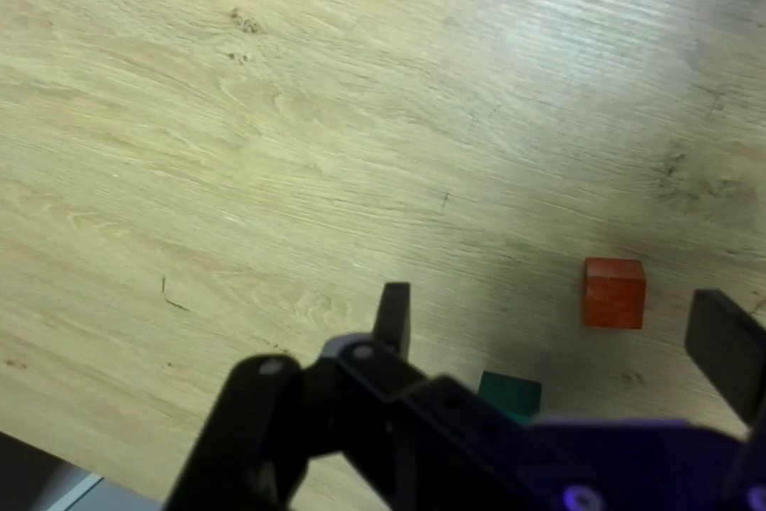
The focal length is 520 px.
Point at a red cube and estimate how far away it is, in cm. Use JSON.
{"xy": [614, 294], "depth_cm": 35.3}
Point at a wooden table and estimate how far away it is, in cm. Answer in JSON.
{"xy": [197, 178], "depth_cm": 44.7}
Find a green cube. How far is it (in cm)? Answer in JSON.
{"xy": [512, 393], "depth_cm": 41.4}
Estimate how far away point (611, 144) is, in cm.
36.2
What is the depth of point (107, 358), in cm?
53.9
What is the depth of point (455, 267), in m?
0.416
